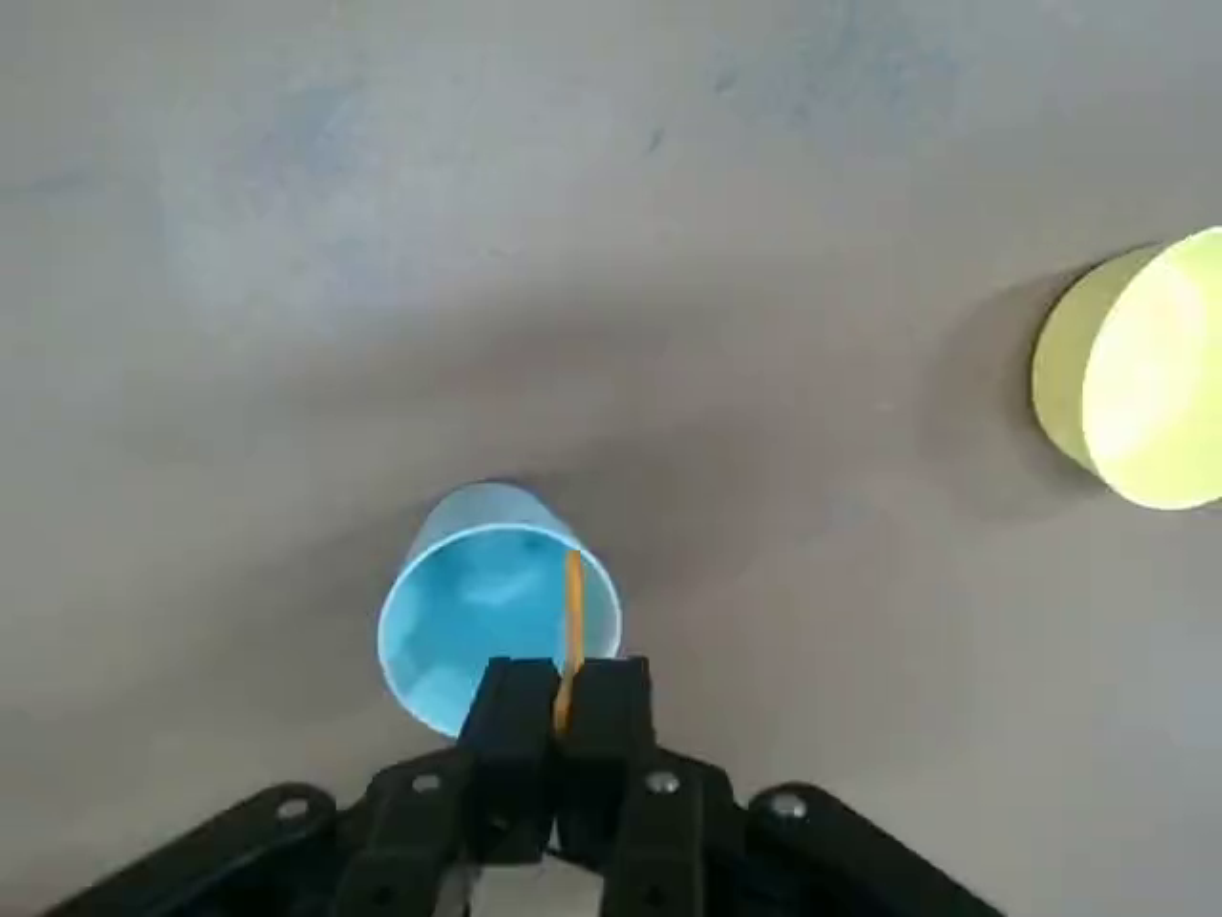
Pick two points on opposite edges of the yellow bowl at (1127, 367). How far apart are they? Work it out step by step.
Real size ≈ 10.3 cm
Opposite edges: (1126, 255), (1126, 497)
Size in pixels = 497 - 255 = 242 px
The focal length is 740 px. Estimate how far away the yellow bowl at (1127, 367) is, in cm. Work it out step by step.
Depth = focal length * real size / size in pixels = 740 * 10.3 / 242 = 31.5 cm
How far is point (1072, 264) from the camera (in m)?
0.328
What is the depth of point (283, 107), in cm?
25.3
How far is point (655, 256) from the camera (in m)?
0.291
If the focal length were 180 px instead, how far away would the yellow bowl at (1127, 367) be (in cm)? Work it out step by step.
Depth = focal length * real size / size in pixels = 180 * 10.3 / 242 = 7.7 cm
